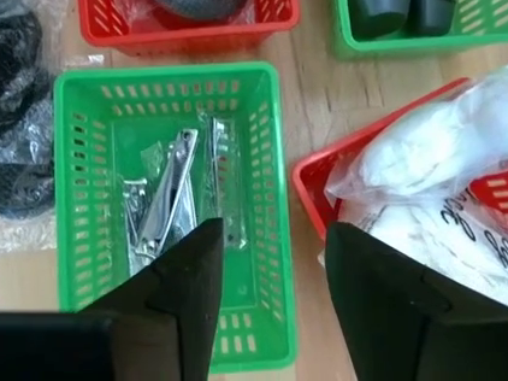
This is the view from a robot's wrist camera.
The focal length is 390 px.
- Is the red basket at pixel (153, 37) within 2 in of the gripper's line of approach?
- No.
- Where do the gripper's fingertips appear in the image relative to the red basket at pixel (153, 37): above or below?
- Below.
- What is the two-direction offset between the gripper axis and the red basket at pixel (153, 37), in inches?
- Left by 2.1 in, up by 1.8 in.
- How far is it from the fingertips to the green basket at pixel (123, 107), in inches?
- Around 6.1 in.
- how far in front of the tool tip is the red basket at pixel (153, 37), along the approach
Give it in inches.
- Around 4.4 in.
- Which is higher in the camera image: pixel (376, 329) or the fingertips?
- The fingertips.
